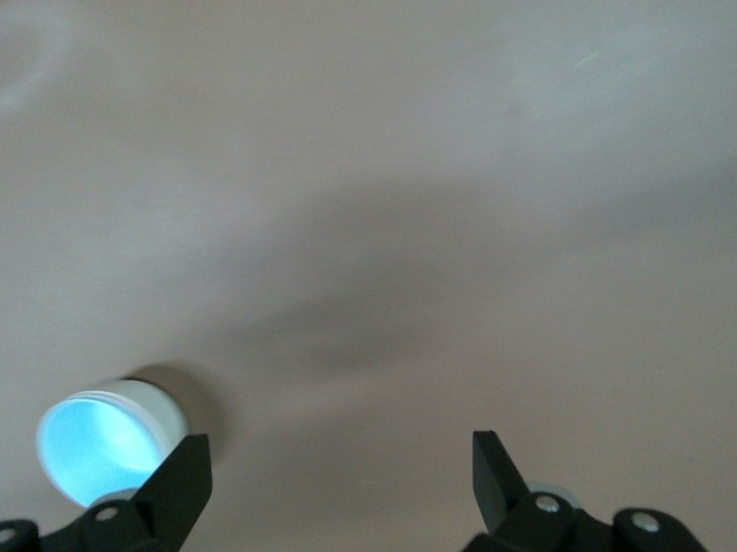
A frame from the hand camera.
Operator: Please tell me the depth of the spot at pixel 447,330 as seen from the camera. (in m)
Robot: Roughly 0.374 m.
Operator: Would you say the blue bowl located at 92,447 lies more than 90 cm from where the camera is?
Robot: No.
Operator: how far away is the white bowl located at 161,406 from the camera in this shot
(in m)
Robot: The white bowl located at 161,406 sits about 0.406 m away.
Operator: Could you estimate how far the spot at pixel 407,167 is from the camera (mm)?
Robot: I'd estimate 346 mm.
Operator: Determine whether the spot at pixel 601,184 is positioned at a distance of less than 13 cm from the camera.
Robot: No.
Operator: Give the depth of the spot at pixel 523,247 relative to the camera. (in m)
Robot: Estimated at 0.345 m.
